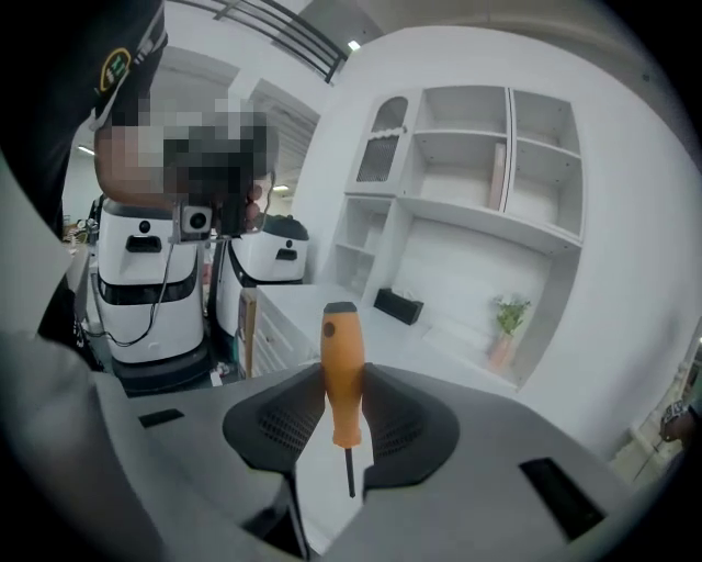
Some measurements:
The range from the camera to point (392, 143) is 635 mm.
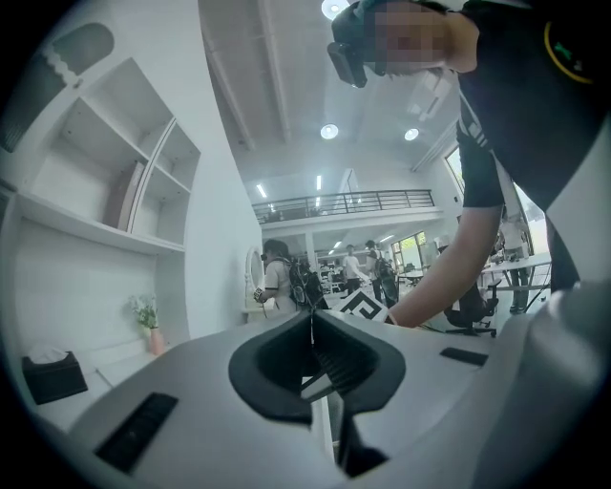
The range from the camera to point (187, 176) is 674 mm.
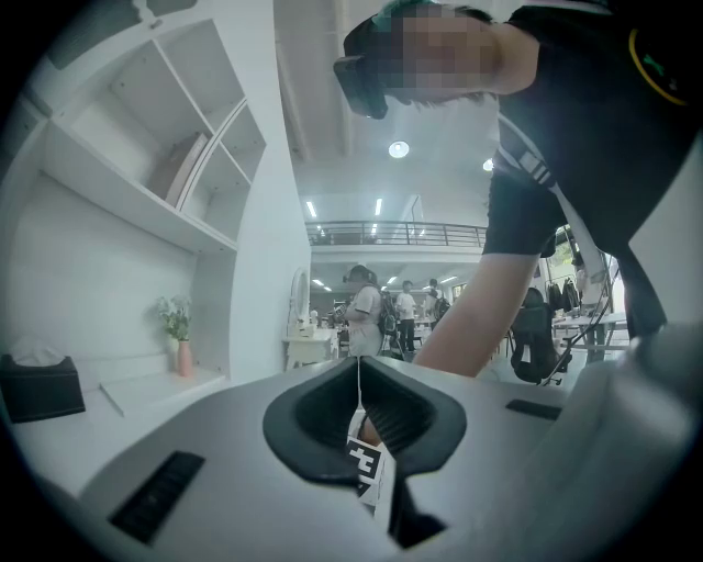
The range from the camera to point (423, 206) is 5461 mm.
